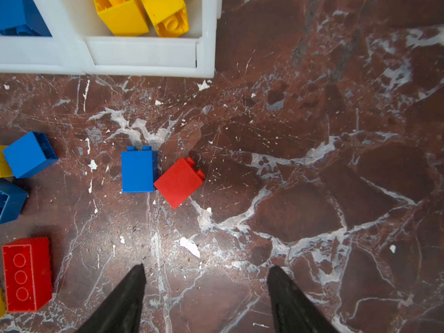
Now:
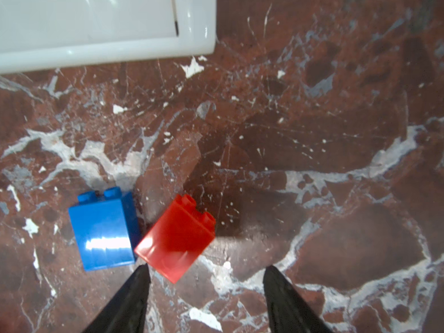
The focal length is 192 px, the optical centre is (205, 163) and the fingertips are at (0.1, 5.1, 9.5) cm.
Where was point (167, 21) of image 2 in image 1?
[191, 59]
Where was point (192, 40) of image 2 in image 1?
[203, 70]
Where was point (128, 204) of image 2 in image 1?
[154, 158]
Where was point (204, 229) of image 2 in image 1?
[197, 177]
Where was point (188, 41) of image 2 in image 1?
[201, 70]
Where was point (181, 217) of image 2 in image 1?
[184, 168]
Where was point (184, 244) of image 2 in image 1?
[184, 184]
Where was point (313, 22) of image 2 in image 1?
[274, 70]
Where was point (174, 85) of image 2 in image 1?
[191, 94]
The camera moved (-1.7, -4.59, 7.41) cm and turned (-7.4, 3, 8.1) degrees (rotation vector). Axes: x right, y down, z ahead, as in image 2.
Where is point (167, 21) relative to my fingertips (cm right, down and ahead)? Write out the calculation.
Match in image 1: (191, 59)
Lens distortion: small
Without the rotation = (191, 59) rotated by (7.4, -3, -8.1) degrees = (162, 28)
Shift in y = 28 - 21 = 7 px, too small to triangulate
Depth ~ 7.5 cm
Right of the camera ~ -1.5 cm
Down from the camera ~ -5.2 cm
From the fingertips = (right, down, depth) - fingertips = (-1.5, -5.2, 7.5) - (0.1, 5.1, 9.5) = (-1.6, -10.3, -2.0) cm
Between the fingers? no
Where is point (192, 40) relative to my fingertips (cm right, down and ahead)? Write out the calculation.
Match in image 1: (203, 70)
Lens distortion: small, but non-square pixels can throw off triangulation
Depth ~ 8.0 cm
Right of the camera ~ -0.5 cm
Down from the camera ~ -4.8 cm
From the fingertips = (right, down, depth) - fingertips = (-0.5, -4.8, 8.0) - (0.1, 5.1, 9.5) = (-0.6, -9.9, -1.5) cm
Between the fingers? no
